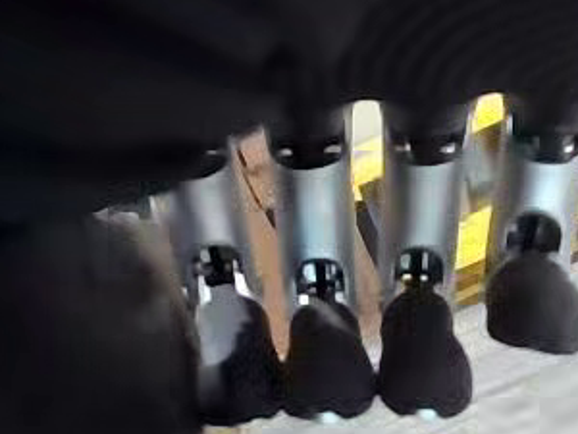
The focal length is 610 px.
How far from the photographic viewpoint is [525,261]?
4.26 inches

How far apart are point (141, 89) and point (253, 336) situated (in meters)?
0.059

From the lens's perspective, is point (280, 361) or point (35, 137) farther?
point (280, 361)

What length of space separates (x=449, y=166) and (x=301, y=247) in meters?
0.033

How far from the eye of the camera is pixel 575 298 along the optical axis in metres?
0.105

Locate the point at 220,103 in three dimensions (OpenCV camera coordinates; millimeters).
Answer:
(-8, -12, 72)

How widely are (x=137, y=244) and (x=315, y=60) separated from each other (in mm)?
36

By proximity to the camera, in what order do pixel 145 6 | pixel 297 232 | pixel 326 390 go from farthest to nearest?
1. pixel 297 232
2. pixel 326 390
3. pixel 145 6

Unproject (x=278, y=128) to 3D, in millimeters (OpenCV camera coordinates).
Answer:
(-2, -15, 110)

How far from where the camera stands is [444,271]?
123mm

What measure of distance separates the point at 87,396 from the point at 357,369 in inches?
1.97

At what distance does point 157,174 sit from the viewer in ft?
0.246

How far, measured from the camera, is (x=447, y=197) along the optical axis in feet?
0.406

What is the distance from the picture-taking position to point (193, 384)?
98 millimetres

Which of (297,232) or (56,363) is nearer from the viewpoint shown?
(56,363)

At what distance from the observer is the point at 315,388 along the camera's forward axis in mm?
104

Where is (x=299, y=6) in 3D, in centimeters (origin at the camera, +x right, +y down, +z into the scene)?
(0.1, -2.1, 6.7)

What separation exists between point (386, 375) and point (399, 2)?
0.062 metres

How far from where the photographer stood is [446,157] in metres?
0.119

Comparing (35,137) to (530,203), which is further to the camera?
(530,203)

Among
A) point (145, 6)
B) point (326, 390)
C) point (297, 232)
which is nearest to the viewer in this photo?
point (145, 6)

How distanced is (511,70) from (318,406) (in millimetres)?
61

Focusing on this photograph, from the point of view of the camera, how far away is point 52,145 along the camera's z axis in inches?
2.52
